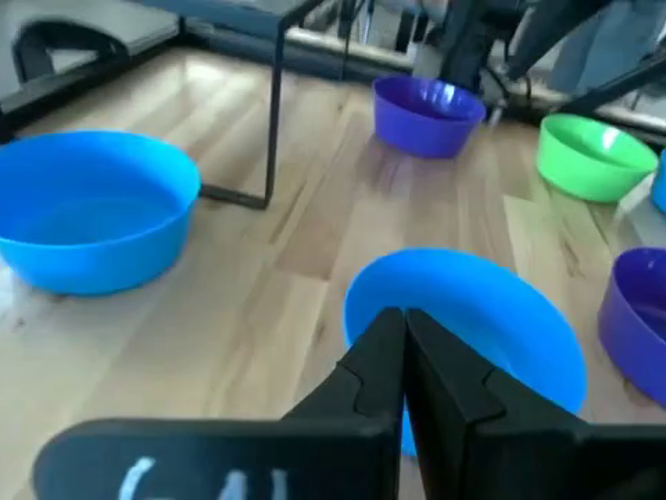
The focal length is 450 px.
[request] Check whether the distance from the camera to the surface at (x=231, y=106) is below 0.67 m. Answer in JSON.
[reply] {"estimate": true}
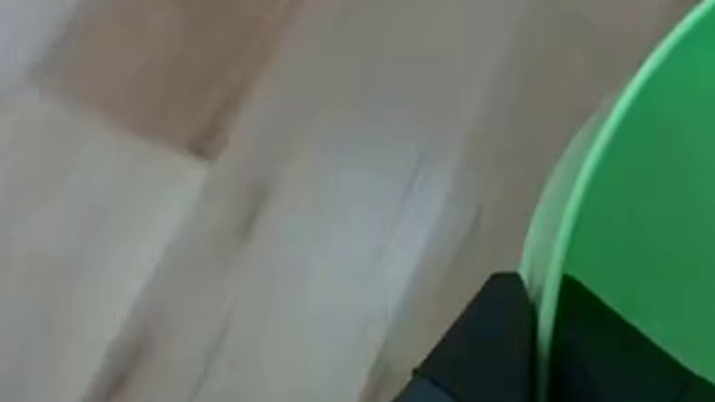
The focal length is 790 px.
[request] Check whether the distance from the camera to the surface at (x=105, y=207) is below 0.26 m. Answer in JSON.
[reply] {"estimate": true}
